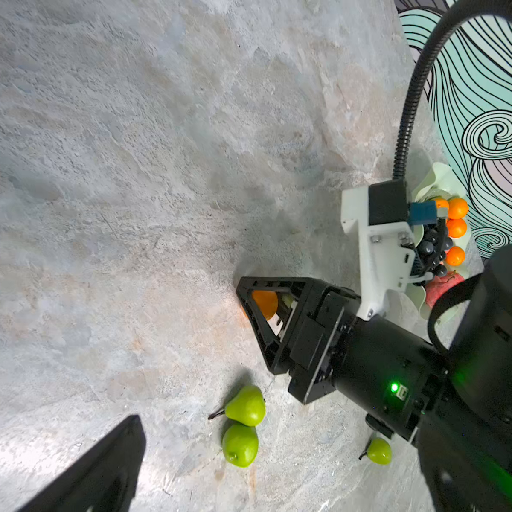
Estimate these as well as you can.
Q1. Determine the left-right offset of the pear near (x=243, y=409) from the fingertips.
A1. The arm's lateral step to align the jaws with the pear near (x=243, y=409) is 30 mm to the left.

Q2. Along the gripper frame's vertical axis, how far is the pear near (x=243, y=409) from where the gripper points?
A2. For the arm to point straight at the pear near (x=243, y=409), its up/down shift in gripper coordinates is 122 mm down.

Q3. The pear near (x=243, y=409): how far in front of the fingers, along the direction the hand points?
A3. The forward distance from the fingertips along the gripper's axis to the pear near (x=243, y=409) is 102 mm.

